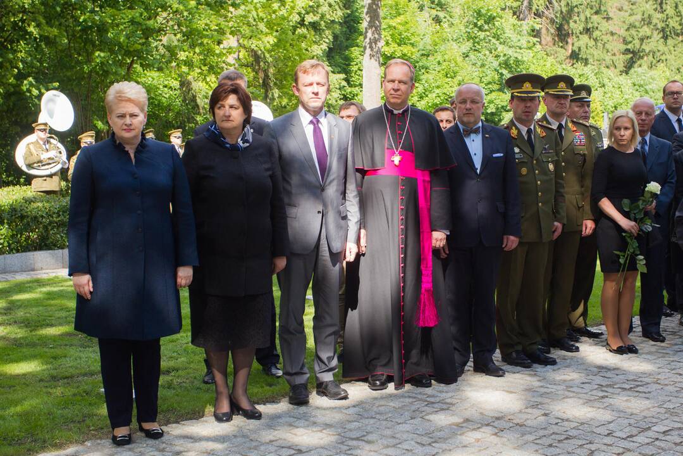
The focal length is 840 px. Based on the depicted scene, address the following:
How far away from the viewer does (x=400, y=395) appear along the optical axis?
6.38 metres

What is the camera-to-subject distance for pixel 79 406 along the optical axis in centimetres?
598

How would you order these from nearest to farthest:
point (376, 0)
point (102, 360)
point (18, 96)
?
1. point (102, 360)
2. point (376, 0)
3. point (18, 96)

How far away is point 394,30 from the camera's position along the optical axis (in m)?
38.8

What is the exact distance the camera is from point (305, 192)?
625 centimetres

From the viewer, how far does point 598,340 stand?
27.7 feet

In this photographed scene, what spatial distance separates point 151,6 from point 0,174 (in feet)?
37.7

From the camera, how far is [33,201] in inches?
595

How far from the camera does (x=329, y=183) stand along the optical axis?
6344 millimetres

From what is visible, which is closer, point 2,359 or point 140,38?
point 2,359

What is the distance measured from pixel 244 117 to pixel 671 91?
21.5 feet

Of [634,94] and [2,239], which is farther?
[634,94]

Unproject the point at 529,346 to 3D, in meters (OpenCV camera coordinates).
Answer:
(1.69, 1.07, 7.54)

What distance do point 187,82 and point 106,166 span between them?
86.8 ft

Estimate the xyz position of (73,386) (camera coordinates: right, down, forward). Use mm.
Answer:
(-2104, 1240, 6586)

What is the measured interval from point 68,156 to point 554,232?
26798mm

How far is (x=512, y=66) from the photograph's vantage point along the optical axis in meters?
44.6

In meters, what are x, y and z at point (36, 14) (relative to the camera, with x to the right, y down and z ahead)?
(-7.00, -4.91, 19.28)

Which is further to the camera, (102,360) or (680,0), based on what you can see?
(680,0)

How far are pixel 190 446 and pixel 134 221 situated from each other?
4.65ft

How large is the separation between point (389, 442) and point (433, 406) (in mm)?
919

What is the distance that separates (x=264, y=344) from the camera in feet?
19.2

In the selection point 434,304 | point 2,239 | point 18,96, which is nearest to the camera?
point 434,304
